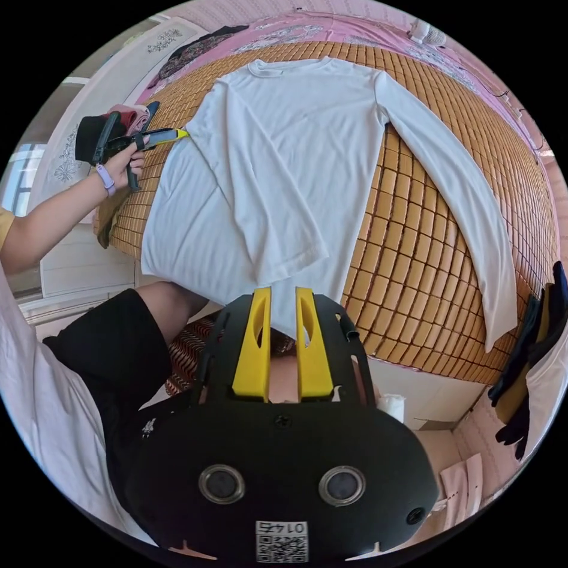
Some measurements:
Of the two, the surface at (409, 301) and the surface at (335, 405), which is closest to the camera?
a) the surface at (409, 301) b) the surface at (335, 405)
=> b
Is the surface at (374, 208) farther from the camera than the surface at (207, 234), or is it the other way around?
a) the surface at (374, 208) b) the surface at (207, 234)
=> b
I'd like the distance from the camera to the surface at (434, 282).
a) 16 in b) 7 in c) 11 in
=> b
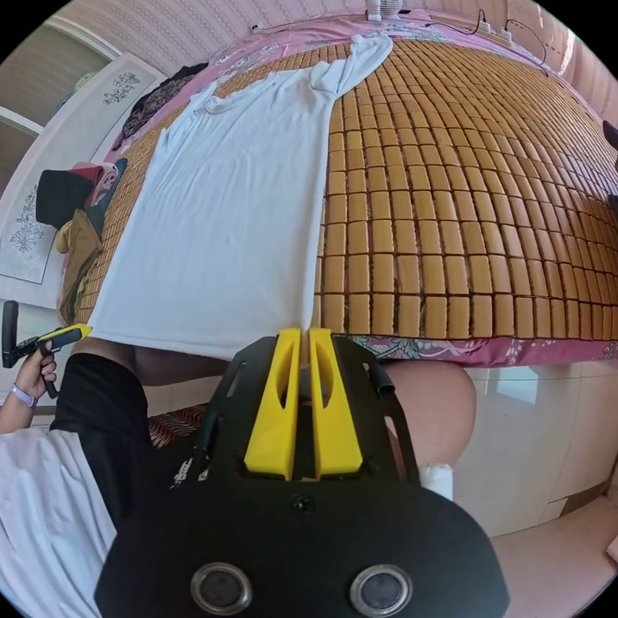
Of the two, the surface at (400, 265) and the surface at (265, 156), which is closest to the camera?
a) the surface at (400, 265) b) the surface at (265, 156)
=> a
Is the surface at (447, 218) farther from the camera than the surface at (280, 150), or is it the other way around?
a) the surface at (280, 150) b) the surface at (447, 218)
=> a
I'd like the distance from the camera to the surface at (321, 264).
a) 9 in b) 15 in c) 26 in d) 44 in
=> a
